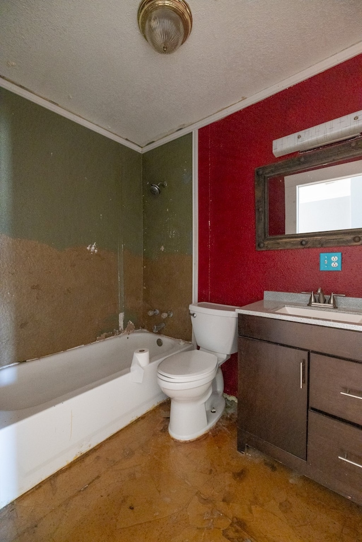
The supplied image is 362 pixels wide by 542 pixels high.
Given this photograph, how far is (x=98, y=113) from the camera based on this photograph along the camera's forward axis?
1945 mm

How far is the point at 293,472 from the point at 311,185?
5.41ft

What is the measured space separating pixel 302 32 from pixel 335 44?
24 centimetres

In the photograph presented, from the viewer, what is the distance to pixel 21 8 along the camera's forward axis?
1151 mm

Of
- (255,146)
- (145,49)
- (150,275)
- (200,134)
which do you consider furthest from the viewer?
(150,275)

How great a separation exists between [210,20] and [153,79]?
0.51m

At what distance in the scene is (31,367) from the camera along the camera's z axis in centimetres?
170

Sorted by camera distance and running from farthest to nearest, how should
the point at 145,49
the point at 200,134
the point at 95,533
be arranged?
the point at 200,134
the point at 145,49
the point at 95,533

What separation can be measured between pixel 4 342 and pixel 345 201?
92.6 inches

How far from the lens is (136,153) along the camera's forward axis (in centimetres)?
246

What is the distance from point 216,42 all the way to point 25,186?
59.6 inches

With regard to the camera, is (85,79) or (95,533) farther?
(85,79)

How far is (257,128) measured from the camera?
5.75 feet

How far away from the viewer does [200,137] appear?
6.79ft

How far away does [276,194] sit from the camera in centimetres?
166

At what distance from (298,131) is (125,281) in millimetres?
1856

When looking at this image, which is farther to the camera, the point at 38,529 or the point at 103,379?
the point at 103,379

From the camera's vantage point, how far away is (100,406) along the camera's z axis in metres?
1.44

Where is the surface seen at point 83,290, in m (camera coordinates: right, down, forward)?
(-0.84, 0.16, 2.05)

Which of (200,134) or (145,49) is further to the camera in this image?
(200,134)

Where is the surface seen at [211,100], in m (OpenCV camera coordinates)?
(0.23, -1.28, 1.79)

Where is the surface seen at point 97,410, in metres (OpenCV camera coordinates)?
(-0.49, 0.82, 1.42)

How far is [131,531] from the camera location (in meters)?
0.98
